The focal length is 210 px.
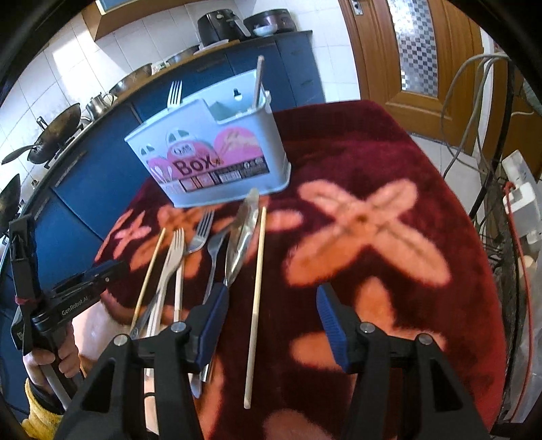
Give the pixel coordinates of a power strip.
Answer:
(522, 190)

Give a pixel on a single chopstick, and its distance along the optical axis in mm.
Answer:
(256, 305), 161 mm

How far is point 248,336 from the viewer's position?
0.148 meters

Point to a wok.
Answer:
(51,135)

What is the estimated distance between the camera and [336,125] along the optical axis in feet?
1.054

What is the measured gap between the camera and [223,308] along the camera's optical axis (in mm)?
98

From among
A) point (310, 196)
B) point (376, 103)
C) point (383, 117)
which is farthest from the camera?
point (376, 103)

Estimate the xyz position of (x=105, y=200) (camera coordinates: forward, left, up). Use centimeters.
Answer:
(53.7, 57.2, 12.0)

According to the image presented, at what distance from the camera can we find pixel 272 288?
0.552 ft

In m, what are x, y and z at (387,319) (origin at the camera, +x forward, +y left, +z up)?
(0.122, -0.082, -0.060)

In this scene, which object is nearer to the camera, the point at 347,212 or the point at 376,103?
the point at 347,212

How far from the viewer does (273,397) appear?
0.114 meters

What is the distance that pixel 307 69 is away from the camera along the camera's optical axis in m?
1.054

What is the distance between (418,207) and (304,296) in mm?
149

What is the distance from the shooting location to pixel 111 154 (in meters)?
0.499

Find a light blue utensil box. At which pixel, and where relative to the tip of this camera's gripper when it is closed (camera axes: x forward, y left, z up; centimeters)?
[210,162], offset (9.7, 7.3, 12.1)

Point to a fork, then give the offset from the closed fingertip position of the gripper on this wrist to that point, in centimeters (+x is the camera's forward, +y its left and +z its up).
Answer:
[174, 93], offset (8.3, 13.3, 22.9)

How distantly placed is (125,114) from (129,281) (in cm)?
60.7

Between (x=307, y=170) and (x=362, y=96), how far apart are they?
54.66 inches

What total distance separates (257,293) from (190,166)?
0.172 m

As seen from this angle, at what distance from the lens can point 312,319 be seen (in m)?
0.142

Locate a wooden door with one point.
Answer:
[417,68]
